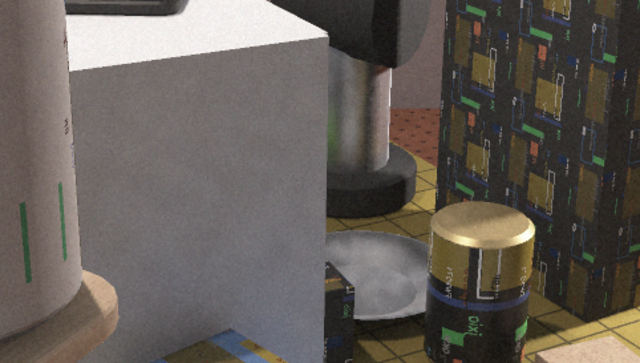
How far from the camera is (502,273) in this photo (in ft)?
2.73

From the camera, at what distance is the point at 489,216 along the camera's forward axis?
0.86 m

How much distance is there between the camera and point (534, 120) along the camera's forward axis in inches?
37.29

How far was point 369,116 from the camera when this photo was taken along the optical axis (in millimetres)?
1110

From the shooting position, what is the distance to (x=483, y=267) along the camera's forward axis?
0.83m

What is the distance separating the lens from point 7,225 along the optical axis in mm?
270

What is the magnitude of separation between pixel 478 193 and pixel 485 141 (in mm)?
49

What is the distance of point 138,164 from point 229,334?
10.4 cm

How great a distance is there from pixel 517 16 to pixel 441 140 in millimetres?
159

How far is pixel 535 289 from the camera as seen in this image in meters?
0.99

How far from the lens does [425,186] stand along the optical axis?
3.907ft

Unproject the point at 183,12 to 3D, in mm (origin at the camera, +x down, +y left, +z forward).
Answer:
(-90, 73, 635)

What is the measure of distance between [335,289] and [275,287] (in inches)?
8.42

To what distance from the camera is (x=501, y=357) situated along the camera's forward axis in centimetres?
85.8

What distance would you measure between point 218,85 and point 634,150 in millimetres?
435

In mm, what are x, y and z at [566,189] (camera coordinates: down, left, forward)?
(6, -191, 931)

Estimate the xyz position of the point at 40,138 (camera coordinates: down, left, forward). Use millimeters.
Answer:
(-10, 64, 271)
